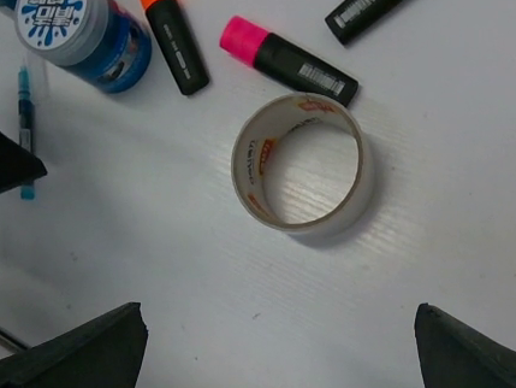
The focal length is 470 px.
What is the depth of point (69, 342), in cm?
10.8
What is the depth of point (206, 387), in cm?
33.7
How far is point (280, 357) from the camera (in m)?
0.323
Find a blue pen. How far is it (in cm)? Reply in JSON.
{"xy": [24, 127], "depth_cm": 39.4}
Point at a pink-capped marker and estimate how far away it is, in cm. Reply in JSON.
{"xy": [286, 66], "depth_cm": 32.0}
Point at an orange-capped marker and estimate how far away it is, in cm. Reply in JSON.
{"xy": [168, 36], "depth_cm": 34.9}
